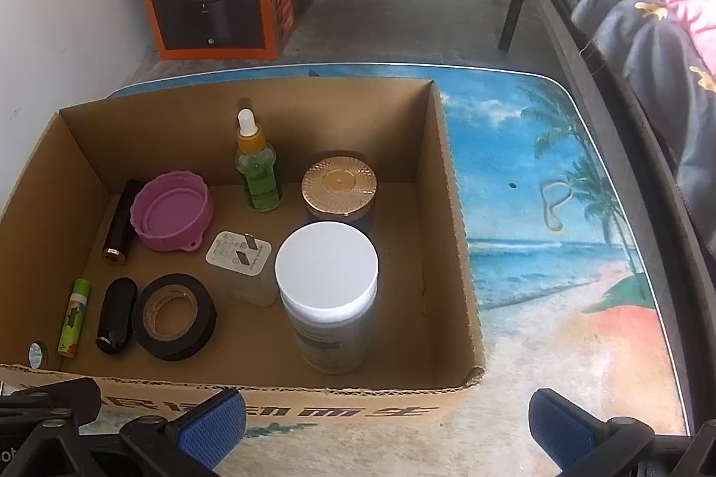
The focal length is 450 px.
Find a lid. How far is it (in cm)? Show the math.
Pixel: (327, 264)
Edges: (275, 272), (378, 272)
Size in pixels = 378 − 275 = 103 px
Physical size ≈ 4.8 cm
Depth = focal length × physical size ÷ size in pixels = 450 × 4.8 ÷ 103 = 21.0 cm
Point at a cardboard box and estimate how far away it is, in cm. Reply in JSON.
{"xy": [426, 355], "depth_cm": 29.8}
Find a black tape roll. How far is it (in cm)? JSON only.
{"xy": [169, 347], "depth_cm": 27.4}
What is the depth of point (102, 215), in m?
0.33
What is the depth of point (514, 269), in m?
0.34
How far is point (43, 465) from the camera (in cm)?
6.1
